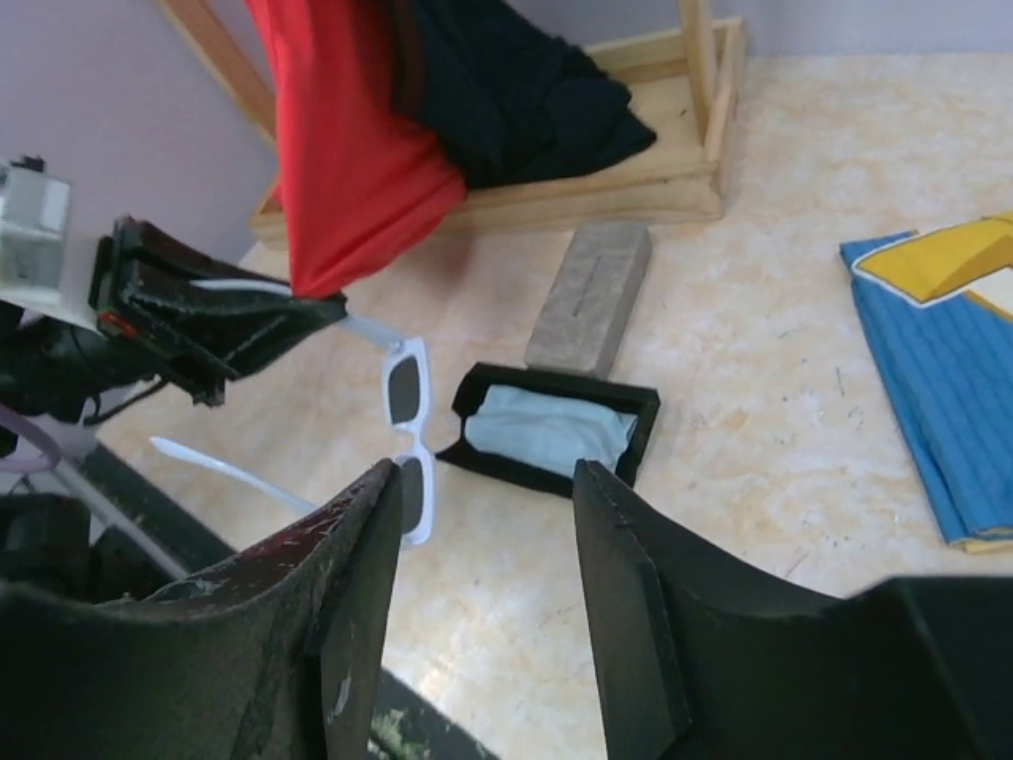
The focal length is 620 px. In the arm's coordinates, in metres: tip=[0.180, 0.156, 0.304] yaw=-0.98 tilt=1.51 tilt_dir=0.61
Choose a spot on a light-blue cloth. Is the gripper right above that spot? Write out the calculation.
Light-blue cloth: at (543, 431)
Going straight down, the gripper lands at: (670, 690)
Offset right in the image: about -0.067 m
Offset up in the image: about 0.189 m
Image right, in the arm's axes = (cos(yaw), sin(yaw)) = (cos(-0.98), sin(-0.98)) = (0.557, -0.830)
Image up, in the arm's axes = (-sin(yaw), cos(yaw)) = (0.830, 0.557)
Move = offset right * image right + offset up * image up = -0.067 * (0.557, -0.830) + 0.189 * (0.830, 0.557) = (0.120, 0.161) m
Target = tip + move = (0.180, 0.156) + (0.120, 0.161) = (0.300, 0.317) m
Length of the move = sqrt(0.120^2 + 0.161^2) = 0.201 m
Lined up (within 0.02 m)? 0.201 >= 0.02, so no
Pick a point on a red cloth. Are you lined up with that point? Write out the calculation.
Red cloth: at (371, 182)
Going straight down, the gripper lands at: (670, 690)
Offset right in the image: about -0.137 m
Offset up in the image: about 0.313 m
Image right, in the arm's axes = (cos(yaw), sin(yaw)) = (cos(-0.98), sin(-0.98)) = (0.557, -0.830)
Image up, in the arm's axes = (-sin(yaw), cos(yaw)) = (0.830, 0.557)
Move = offset right * image right + offset up * image up = -0.137 * (0.557, -0.830) + 0.313 * (0.830, 0.557) = (0.183, 0.288) m
Target = tip + move = (0.180, 0.156) + (0.183, 0.288) = (0.363, 0.444) m
Length of the move = sqrt(0.183^2 + 0.288^2) = 0.341 m
Lined up (within 0.02 m)? 0.341 >= 0.02, so no
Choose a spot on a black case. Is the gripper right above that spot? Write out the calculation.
Black case: at (630, 399)
Going straight down, the gripper lands at: (670, 690)
Offset right in the image: about 0.006 m, after correcting for the viewing angle (in raw pixels, the point is left of the landing spot)
Offset up in the image: about 0.190 m
Image right, in the arm's axes = (cos(yaw), sin(yaw)) = (cos(-0.98), sin(-0.98)) = (0.557, -0.830)
Image up, in the arm's axes = (-sin(yaw), cos(yaw)) = (0.830, 0.557)
Move = offset right * image right + offset up * image up = 0.006 * (0.557, -0.830) + 0.190 * (0.830, 0.557) = (0.161, 0.101) m
Target = tip + move = (0.180, 0.156) + (0.161, 0.101) = (0.341, 0.257) m
Length of the move = sqrt(0.161^2 + 0.101^2) = 0.190 m
Lined up (within 0.02 m)? 0.190 >= 0.02, so no
